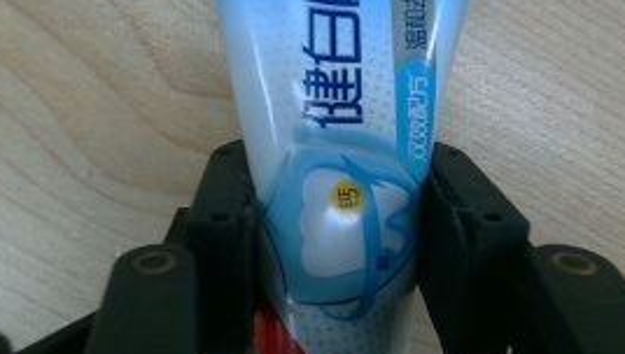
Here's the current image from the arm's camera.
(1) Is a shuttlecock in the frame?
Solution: No
(2) i need the depth for the surface at 327,50
Tell me briefly.
Solution: 7.5 cm or so.
(3) Let me know the depth of the surface at 500,82. Tell me briefly.
Solution: Approximately 11.5 cm.
(4) In this photo, does the toothpaste tube near 339,66 lie less than 3 cm from the point the shot was taken from?
Solution: No
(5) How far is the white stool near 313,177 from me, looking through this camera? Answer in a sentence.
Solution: I can't tell, because I don't see any white stool.
